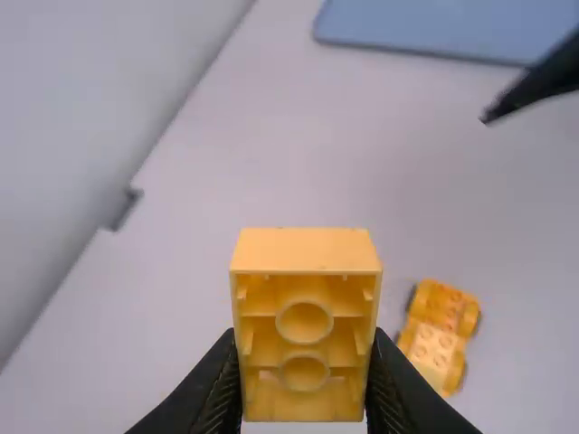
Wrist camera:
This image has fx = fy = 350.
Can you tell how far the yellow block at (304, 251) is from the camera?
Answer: Roughly 7.9 cm from the viewpoint.
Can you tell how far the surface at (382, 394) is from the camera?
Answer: Roughly 7.2 cm from the viewpoint.
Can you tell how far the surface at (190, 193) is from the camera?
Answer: Roughly 45.6 cm from the viewpoint.
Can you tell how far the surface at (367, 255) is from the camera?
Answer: Roughly 7.9 cm from the viewpoint.
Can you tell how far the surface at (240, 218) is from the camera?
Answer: Roughly 42.6 cm from the viewpoint.
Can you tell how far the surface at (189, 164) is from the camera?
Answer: Roughly 48.1 cm from the viewpoint.
